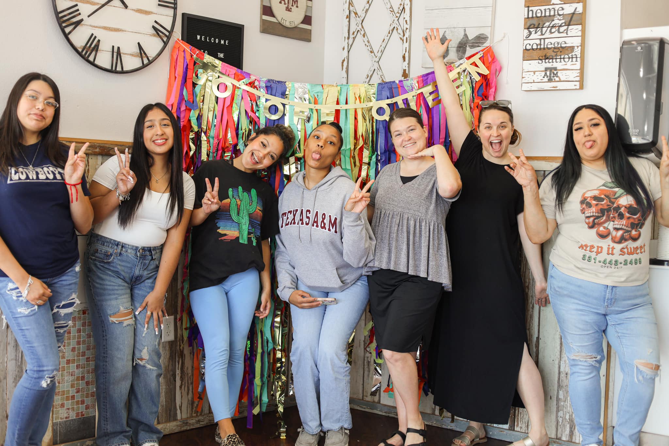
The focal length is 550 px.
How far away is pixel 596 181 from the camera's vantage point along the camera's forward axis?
2.23 m

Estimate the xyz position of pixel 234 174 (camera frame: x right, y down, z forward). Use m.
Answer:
(-0.45, -0.22, 2.52)

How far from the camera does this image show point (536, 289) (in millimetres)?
2561

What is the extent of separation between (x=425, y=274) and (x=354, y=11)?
1.78 meters

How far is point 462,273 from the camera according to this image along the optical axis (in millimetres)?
2445

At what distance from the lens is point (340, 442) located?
2.39m

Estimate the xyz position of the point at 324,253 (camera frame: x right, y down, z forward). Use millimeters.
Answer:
(-45, 133, 2412)

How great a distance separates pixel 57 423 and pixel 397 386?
147cm

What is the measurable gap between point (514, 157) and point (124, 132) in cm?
172

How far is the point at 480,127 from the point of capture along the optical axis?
2428 mm

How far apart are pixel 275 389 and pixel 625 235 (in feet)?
6.00

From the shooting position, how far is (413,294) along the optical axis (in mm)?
2266

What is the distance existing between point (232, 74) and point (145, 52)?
0.42m

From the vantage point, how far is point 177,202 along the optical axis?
2262 mm

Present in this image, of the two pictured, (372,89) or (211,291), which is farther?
(372,89)

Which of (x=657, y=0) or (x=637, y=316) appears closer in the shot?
(x=637, y=316)

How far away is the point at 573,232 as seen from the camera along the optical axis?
2.25m

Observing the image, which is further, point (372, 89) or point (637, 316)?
point (372, 89)

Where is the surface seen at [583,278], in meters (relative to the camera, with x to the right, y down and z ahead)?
(0.99, 0.22, 2.21)

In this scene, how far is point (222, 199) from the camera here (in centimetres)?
246

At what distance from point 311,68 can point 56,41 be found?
4.64ft
